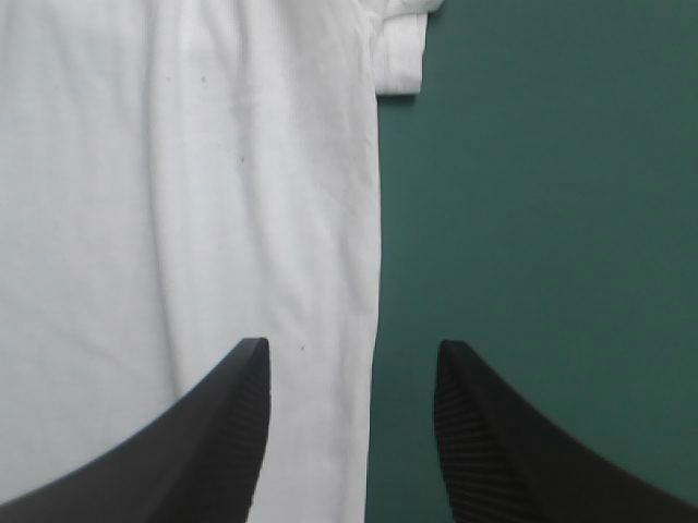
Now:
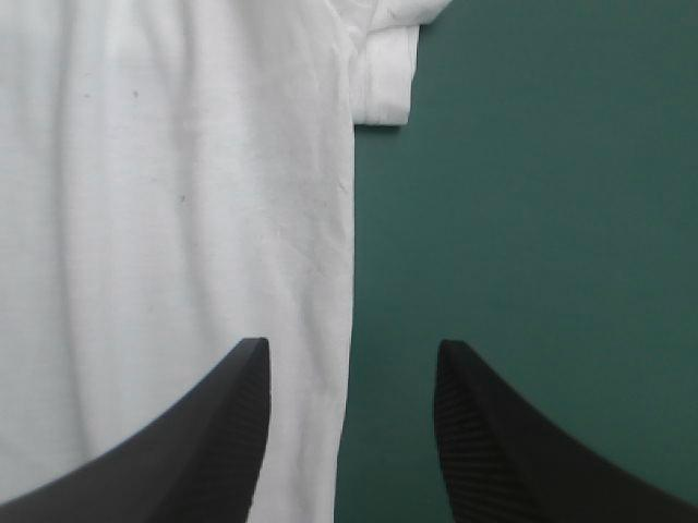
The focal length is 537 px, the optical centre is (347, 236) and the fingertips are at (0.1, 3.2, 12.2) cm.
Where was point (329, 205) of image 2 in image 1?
[358, 159]
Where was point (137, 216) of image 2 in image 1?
[208, 174]
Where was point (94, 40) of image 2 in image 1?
[171, 39]
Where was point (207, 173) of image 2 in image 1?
[261, 139]
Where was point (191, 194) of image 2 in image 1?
[249, 155]
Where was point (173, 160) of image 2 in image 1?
[234, 129]
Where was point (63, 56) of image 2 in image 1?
[148, 51]
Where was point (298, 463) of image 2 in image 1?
[339, 371]
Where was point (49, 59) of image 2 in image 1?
[138, 54]
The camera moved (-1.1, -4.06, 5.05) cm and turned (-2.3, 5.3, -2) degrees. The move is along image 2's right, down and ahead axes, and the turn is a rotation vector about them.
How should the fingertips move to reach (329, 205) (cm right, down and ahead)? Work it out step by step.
Match in image 1: (358, 159)
Lens distortion: small
Without the rotation = (358, 159) rotated by (2.3, -5.3, 2) degrees = (311, 136)
Parallax in y = 136 - 205 = -69 px
Pixels from centre = 136 - 236 = -100 px
Depth = (focal length * move down - pixels from centre * move ahead) / parallax = (537 * (-4.06) - (-100) * 5.05) / (-69) = (-2180.22 - (-505)) / (-69) = -1675.22 / (-69) = 24.3 cm
Right of the camera = (x - centre x) * depth / focal length = (329 - 347) * 24.3 / 537 = -0.8 cm
Down from the camera = (y - centre y) * depth / focal length = (205 - 236) * 24.3 / 537 = -1.4 cm
Offset = (right, down, depth) - fingertips = (-0.8, -1.4, 24.3) - (0.1, 3.2, 12.2) = (-0.9, -4.6, 12.1) cm
Would the fingertips close on that exact spot? no
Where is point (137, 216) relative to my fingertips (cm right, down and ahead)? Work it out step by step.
Match in image 1: (208, 174)
Lens distortion: small
Without the rotation = (208, 174) rotated by (2.3, -5.3, 2) degrees = (155, 144)
Parallax in y = 144 - 216 = -72 px
Pixels from centre = 144 - 236 = -92 px
Depth = (focal length * move down - pixels from centre * move ahead) / parallax = (537 * (-4.06) - (-92) * 5.05) / (-72) = (-2180.22 - (-464.6)) / (-72) = -1715.62 / (-72) = 23.8 cm
Right of the camera = (x - centre x) * depth / focal length = (137 - 347) * 23.8 / 537 = -9.3 cm
Down from the camera = (y - centre y) * depth / focal length = (216 - 236) * 23.8 / 537 = -0.9 cm
Offset = (right, down, depth) - fingertips = (-9.3, -0.9, 23.8) - (0.1, 3.2, 12.2) = (-9.4, -4.1, 11.6) cm
Would the fingertips close on that exact spot? no
